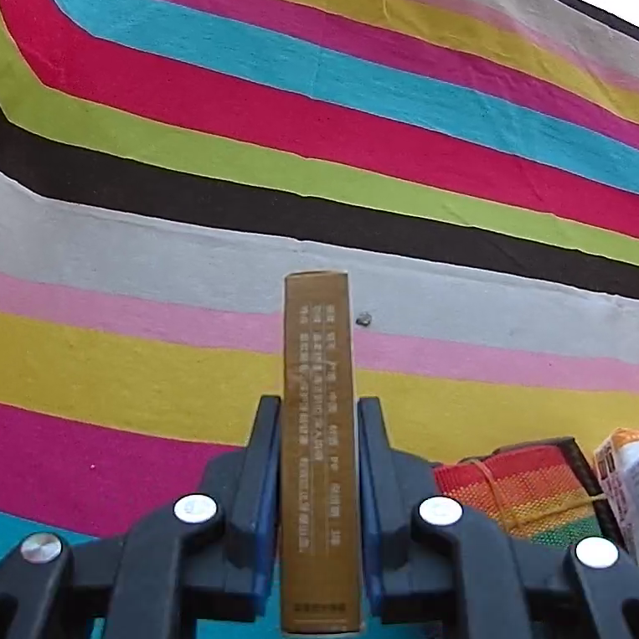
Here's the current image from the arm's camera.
**Question:** If the robot picked up the striped cloth @ 147,191, which way would it have to carry it in the image to reach the long thin gold box @ 319,392, down or up?
**Answer:** down

**Question:** Does sliding the striped cloth @ 147,191 across to the long thin gold box @ 319,392 bring it closer to the camera or take it farther from the camera?
**Answer:** closer

**Question:** Quick one: in the image, is the striped cloth @ 147,191 right of the long thin gold box @ 319,392 or left of it?
**Answer:** left

**Question:** Is the long thin gold box @ 319,392 too wide to fit in the gripper, which opens to 3cm?
**Answer:** no

